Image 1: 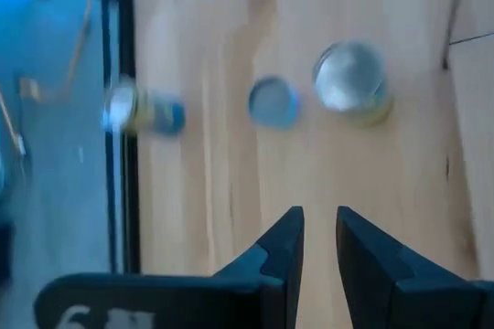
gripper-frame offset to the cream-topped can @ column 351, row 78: Right 46 millimetres, up 39 millimetres and forward 192 millimetres
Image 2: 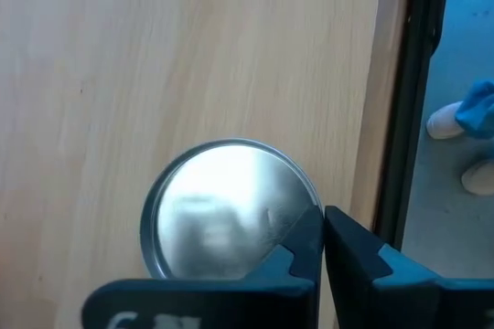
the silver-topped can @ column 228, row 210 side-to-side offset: Left 36 millimetres
